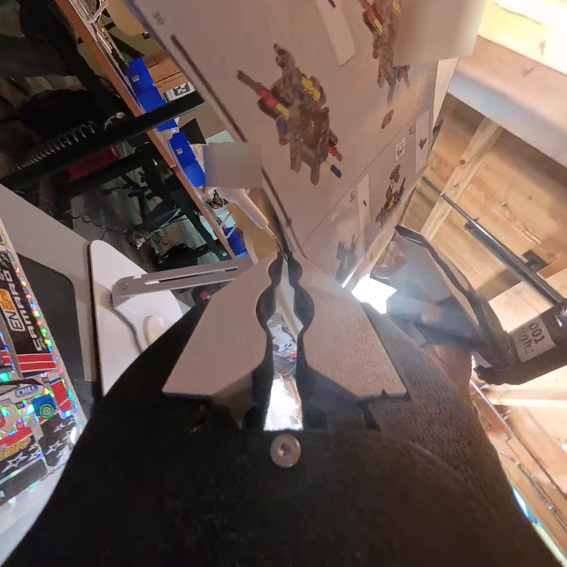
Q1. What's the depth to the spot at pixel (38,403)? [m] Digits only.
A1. 0.144

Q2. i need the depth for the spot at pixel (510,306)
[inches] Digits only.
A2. 125.3

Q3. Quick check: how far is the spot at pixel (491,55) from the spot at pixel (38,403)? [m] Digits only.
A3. 2.611

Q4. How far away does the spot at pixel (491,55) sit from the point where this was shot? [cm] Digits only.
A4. 160.2

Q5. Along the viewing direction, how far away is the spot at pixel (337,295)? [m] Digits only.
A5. 0.098

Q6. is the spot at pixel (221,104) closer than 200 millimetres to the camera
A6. yes

